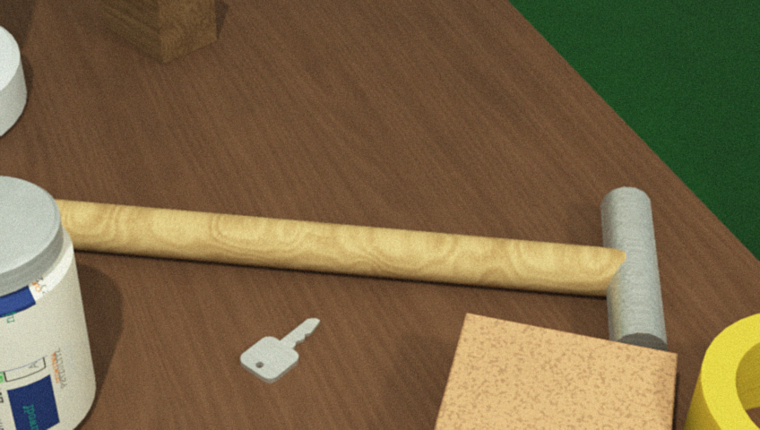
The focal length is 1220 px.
- How much farther than the key at (276,353) is point (672,141) from the camera? Round it.
- 1.69 meters.
- How much farther than point (90,313) is point (543,0) from the camera? Round it.
- 2.06 meters.
- How much farther than the hammer at (406,253) is point (678,162) from the camera? Round it.
- 1.61 meters.
